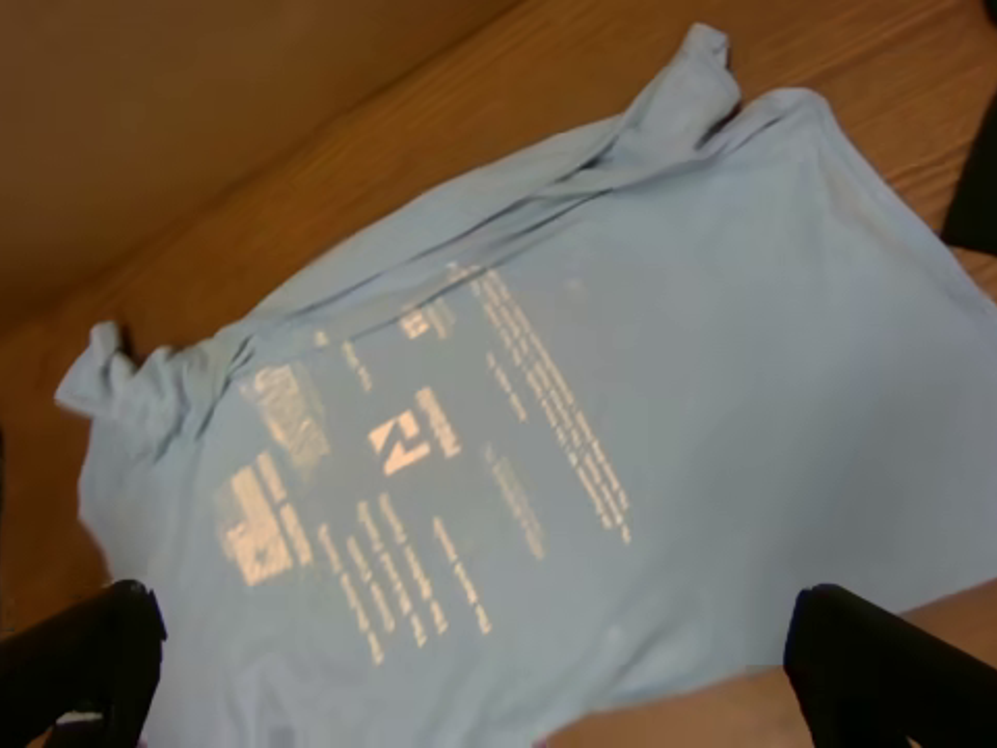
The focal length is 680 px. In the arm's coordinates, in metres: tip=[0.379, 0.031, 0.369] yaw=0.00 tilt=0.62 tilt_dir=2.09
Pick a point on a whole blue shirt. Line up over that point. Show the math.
Whole blue shirt: pixel (605, 435)
Spot straight below the gripper: (666, 478)
Offset right in the picture ≈ -0.041 m
Offset up in the picture ≈ 0.029 m
Picture right, in the arm's axes = (cos(yaw), sin(yaw)) = (cos(0.00), sin(0.00)) = (1.000, 0.000)
Picture up, in the arm's axes = (-sin(yaw), cos(yaw)) = (0.000, 1.000)
Move = offset right × picture right + offset up × picture up = -0.041 × (1.000, 0.000) + 0.029 × (0.000, 1.000) = (-0.041, 0.029) m
New position = tip + move = (0.379, 0.031) + (-0.041, 0.029) = (0.338, 0.060) m
Length of the move = √((-0.041)² + 0.029²) = 0.050 m
Lined up to begin with (within 0.02 m)? 0.050 ≥ 0.02, so no
